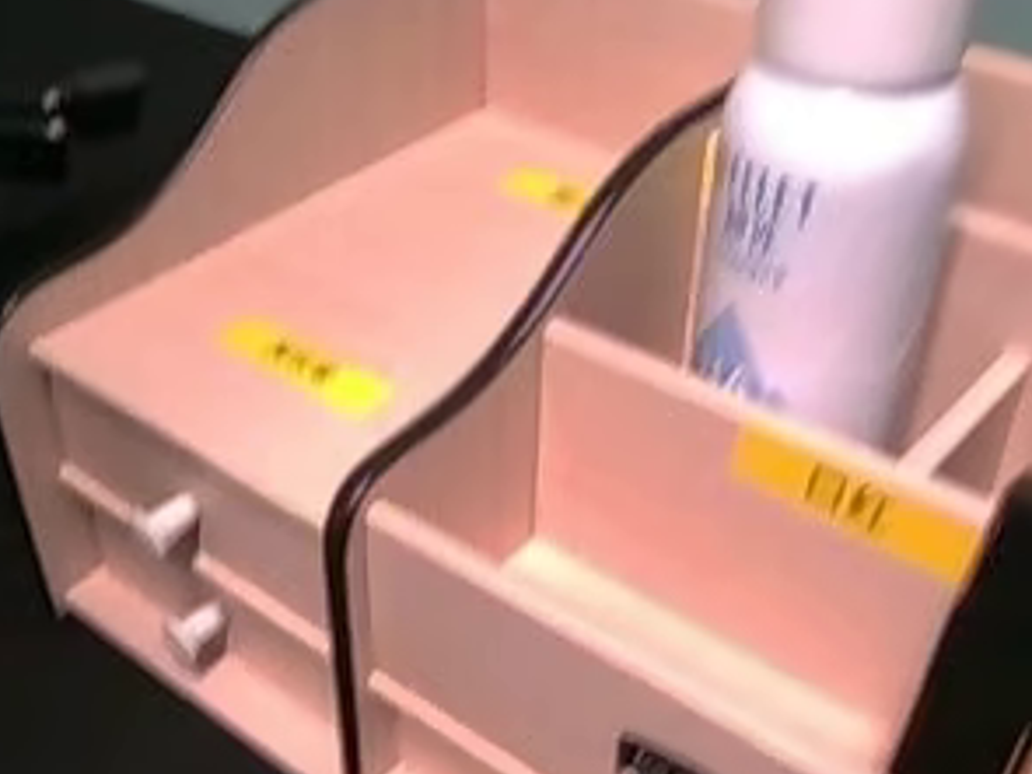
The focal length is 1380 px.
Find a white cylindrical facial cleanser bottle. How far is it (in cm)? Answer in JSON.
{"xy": [848, 113], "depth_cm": 23.2}
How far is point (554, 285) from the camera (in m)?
0.291
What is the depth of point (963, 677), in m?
0.227
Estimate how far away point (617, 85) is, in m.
0.383
